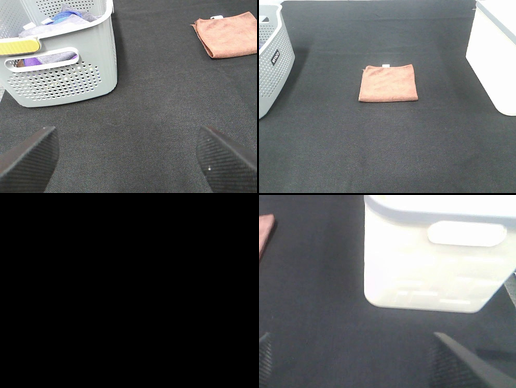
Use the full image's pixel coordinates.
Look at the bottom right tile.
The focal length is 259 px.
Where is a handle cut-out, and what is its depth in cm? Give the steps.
Position in the image: (466, 233)
Edges: (427, 232), (505, 236)
Apparent size = √((505 − 427)² + (236 − 232)²) = 78 px
Real size ≈ 9.7 cm
Distance = focal length × real size ÷ apparent size = 259 × 9.7 ÷ 78 = 32.2 cm
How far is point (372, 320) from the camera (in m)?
0.46
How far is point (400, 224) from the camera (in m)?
0.31
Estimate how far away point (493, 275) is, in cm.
38.4
